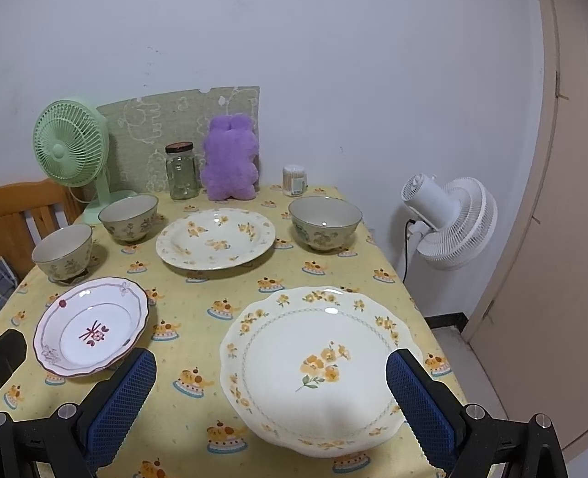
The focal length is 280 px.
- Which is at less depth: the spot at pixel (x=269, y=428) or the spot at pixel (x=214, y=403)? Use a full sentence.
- Comparing the spot at pixel (x=269, y=428) with the spot at pixel (x=214, y=403), the nearer to the camera is the spot at pixel (x=269, y=428).
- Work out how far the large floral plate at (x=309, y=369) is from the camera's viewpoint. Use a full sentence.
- The distance between the lens and the large floral plate at (x=309, y=369) is 282 millimetres.
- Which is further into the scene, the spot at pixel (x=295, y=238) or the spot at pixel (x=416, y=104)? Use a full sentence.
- Looking at the spot at pixel (x=295, y=238) and the spot at pixel (x=416, y=104), the one further back is the spot at pixel (x=416, y=104).
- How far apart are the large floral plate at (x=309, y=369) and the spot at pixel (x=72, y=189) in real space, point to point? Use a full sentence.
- As the crow flies, the large floral plate at (x=309, y=369) to the spot at pixel (x=72, y=189) is 830 millimetres.
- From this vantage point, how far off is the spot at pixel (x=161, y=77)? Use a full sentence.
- The spot at pixel (x=161, y=77) appears at a camera distance of 592 millimetres.
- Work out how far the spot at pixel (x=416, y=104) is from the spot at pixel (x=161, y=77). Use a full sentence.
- The 3D distance between the spot at pixel (x=416, y=104) and the spot at pixel (x=161, y=77) comes to 715 millimetres.
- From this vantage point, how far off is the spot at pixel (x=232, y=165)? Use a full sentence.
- The spot at pixel (x=232, y=165) appears at a camera distance of 642 millimetres.
